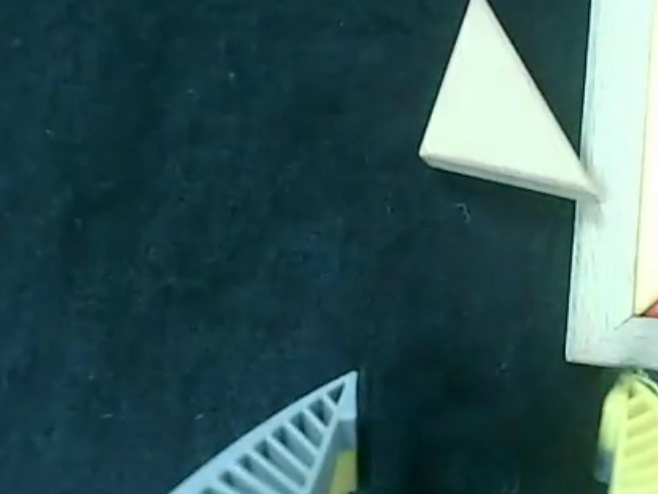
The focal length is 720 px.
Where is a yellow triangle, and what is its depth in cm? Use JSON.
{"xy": [491, 129], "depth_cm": 13.1}
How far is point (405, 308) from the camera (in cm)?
13.7
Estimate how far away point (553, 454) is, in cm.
13.2
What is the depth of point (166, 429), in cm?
13.8
